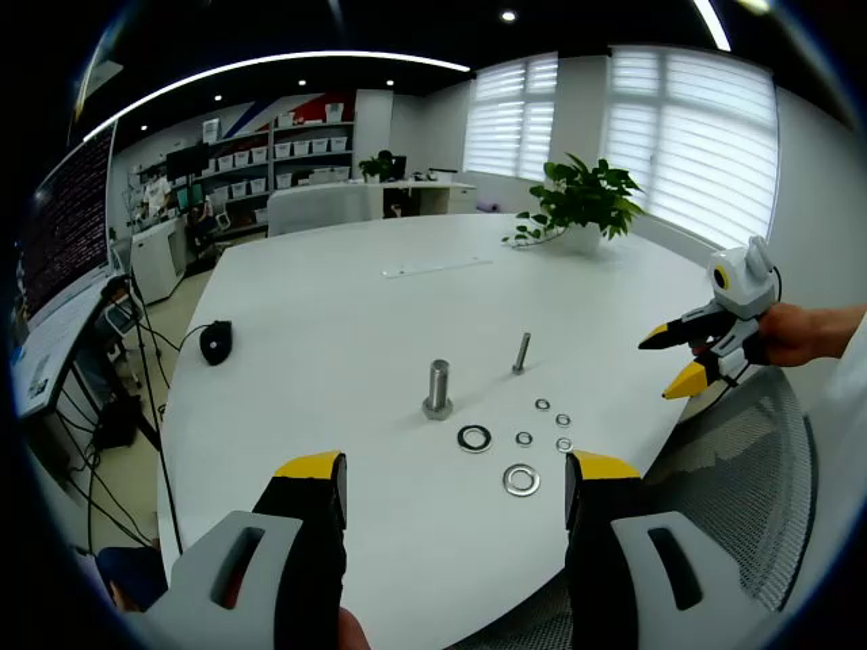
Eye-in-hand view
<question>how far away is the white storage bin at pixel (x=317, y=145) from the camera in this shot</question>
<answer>3359 millimeters.</answer>
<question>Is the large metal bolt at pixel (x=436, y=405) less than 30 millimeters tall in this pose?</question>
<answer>No.</answer>
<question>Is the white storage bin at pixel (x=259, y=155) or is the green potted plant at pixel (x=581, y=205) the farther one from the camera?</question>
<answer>The white storage bin.</answer>
